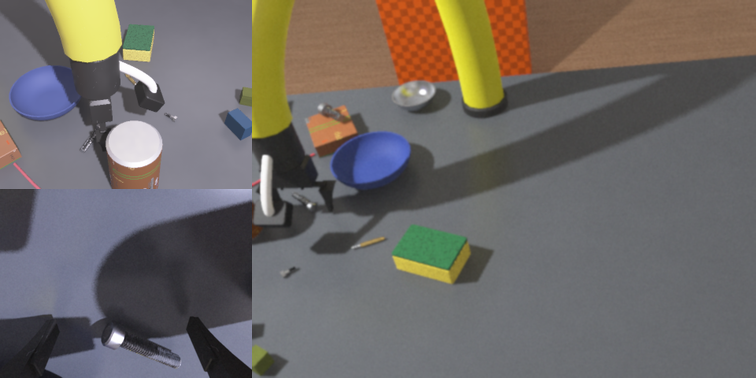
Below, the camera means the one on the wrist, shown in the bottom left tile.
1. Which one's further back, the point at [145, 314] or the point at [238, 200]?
point at [145, 314]
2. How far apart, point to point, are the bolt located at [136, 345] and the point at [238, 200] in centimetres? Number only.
8.9
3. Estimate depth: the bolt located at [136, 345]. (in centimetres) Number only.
9.8
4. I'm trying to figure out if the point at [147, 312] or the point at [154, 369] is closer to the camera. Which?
point at [147, 312]
